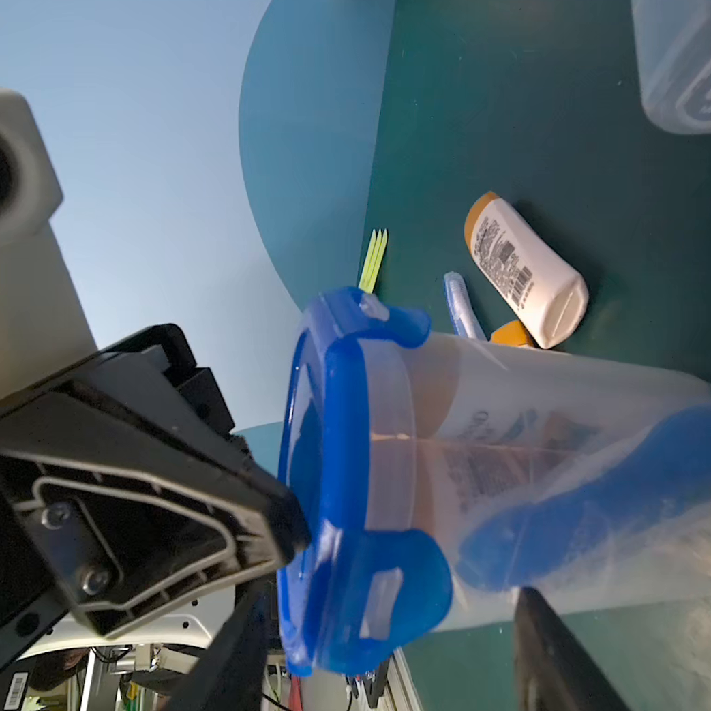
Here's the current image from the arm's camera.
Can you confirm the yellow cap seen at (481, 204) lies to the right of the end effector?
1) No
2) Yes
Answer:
2
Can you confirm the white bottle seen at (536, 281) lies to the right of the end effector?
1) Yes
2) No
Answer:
1
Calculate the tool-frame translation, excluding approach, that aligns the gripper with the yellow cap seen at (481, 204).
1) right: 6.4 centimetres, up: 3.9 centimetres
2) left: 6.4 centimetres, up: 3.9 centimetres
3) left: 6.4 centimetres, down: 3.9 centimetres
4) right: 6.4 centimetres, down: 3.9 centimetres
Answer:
1
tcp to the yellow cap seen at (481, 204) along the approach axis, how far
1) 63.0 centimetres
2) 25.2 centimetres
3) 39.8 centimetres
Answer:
2
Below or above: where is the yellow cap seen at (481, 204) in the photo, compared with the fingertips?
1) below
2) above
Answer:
2
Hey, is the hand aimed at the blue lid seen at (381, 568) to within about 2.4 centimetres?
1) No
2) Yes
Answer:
2
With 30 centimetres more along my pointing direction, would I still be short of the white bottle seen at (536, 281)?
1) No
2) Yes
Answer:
1
